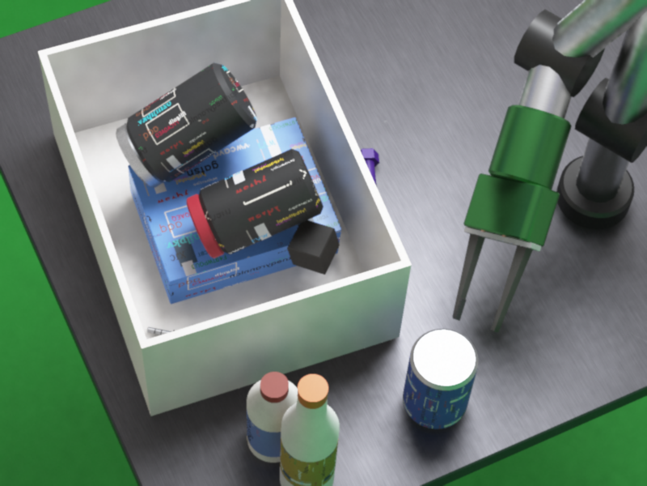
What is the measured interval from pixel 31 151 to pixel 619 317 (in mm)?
737

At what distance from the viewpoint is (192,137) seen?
5.992 feet

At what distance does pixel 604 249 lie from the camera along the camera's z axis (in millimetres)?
1967

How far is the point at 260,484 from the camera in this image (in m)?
1.802

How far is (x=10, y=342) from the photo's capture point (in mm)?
2923

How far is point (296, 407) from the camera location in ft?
5.396

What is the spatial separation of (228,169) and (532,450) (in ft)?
3.735

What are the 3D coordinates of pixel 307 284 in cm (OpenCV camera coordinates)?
(-1.9, 4.9, 192.5)

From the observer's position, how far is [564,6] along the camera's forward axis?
215.0cm

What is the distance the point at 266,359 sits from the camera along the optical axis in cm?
182.1

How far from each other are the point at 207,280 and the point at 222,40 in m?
0.299

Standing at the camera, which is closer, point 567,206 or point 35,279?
point 567,206

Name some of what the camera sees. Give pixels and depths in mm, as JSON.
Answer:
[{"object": "bottle", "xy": [309, 436], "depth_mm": 1658}, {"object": "block", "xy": [313, 246], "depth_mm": 1831}]

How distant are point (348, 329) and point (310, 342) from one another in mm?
45

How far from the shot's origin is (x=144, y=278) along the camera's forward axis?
192.2cm

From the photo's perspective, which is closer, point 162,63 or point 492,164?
point 492,164

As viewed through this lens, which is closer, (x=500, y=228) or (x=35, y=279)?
(x=500, y=228)

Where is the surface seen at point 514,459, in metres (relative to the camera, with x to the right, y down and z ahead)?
(0.331, 0.375, 2.844)
